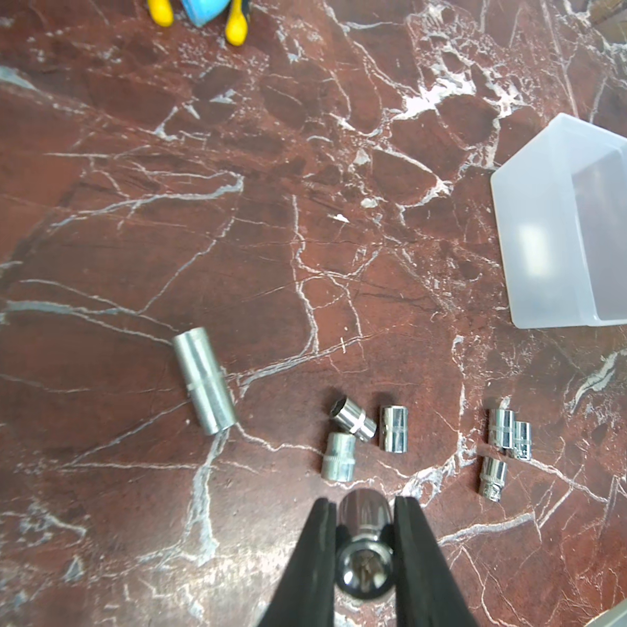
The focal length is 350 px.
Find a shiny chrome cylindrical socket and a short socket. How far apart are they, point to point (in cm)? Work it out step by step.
Shiny chrome cylindrical socket: at (199, 364), depth ~ 16.8 cm
Short socket: at (394, 414), depth ~ 21.5 cm
Difference in the image plane ~ 10.3 cm
Depth difference = 21.5 - 16.8 = 4.7 cm
Straight-line distance = sqrt(difference in the image plane**2 + depth difference**2) = sqrt(10.3**2 + 4.7**2) = 11.3 cm
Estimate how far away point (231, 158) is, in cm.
20.6
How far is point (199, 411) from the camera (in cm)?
16.7
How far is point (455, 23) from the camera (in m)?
0.328
